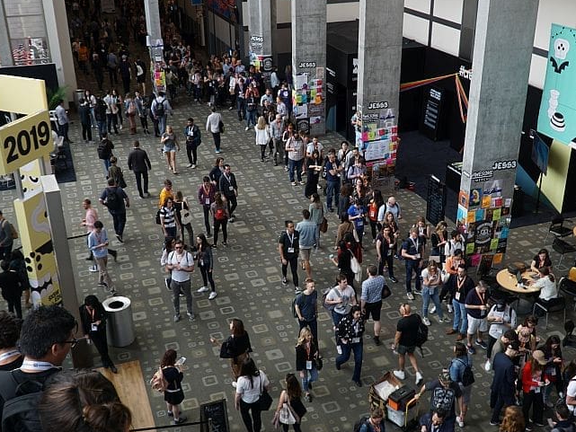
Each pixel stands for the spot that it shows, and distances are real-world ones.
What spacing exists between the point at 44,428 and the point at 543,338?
10.6 meters

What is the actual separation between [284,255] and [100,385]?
1039 centimetres

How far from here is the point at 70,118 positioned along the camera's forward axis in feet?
80.7

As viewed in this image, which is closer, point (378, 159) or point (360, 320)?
point (360, 320)

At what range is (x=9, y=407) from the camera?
341 cm

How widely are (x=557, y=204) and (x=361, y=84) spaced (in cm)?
554

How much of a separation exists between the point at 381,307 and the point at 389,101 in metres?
7.64

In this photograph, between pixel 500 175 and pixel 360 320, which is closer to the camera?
pixel 360 320

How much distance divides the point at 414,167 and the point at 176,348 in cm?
1029

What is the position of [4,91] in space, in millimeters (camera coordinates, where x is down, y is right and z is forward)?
(-1898, -4321, 10783)

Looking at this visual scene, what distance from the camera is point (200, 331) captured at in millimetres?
12042

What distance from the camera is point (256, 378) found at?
8.90 meters

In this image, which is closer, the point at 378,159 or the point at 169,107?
the point at 378,159

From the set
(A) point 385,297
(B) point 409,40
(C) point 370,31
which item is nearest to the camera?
(A) point 385,297

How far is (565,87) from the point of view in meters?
13.0

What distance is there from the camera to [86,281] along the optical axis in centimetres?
1363

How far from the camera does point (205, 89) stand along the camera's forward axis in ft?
83.7

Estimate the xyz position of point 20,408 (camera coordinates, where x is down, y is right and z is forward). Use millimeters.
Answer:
(929, -1293, 3380)

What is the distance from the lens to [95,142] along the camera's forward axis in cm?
2198

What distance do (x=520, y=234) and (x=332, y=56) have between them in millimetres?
9863

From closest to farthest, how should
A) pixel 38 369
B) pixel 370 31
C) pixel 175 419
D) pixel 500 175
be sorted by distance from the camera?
pixel 38 369
pixel 175 419
pixel 500 175
pixel 370 31

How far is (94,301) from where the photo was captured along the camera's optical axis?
10.3 m

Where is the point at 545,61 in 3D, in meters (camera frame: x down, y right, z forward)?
(-3.57, 5.97, 16.50)
